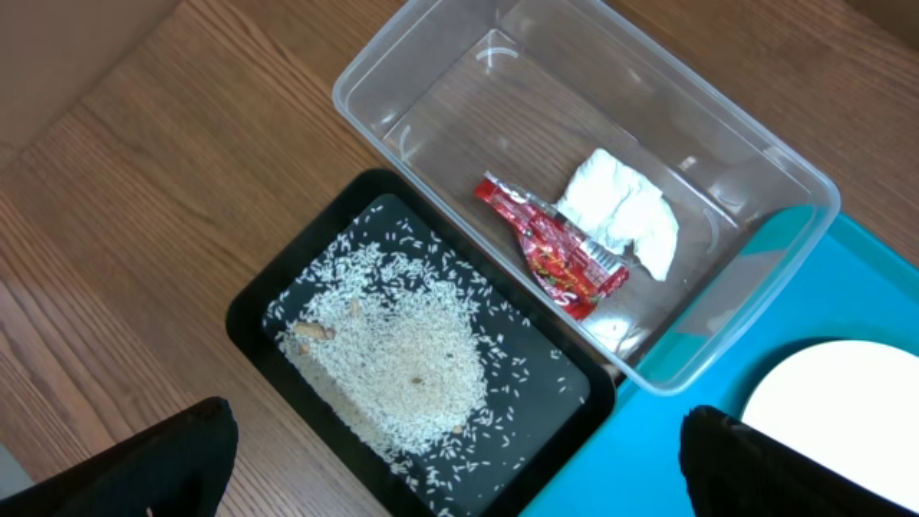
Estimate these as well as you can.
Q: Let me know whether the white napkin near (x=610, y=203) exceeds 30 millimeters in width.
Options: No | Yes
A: Yes
